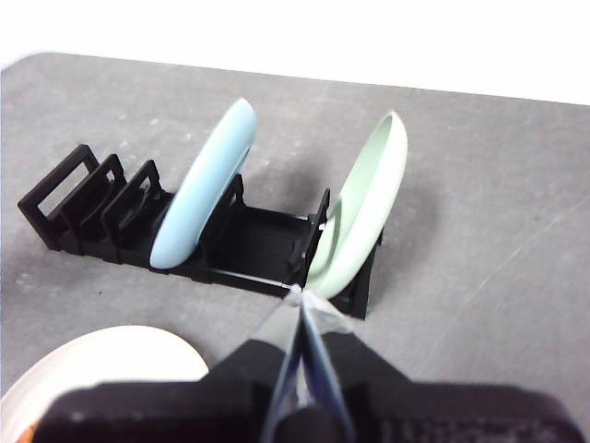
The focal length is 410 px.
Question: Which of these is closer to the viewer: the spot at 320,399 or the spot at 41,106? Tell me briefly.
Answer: The spot at 320,399, by the look of it.

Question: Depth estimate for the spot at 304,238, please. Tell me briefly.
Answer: Depth: 49.9 centimetres.

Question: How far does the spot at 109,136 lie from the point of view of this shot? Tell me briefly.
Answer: Somewhere near 68.2 centimetres.

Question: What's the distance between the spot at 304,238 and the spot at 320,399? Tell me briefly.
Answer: Best guess: 40.5 centimetres.

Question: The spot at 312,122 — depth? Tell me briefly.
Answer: I'd say 68.5 centimetres.

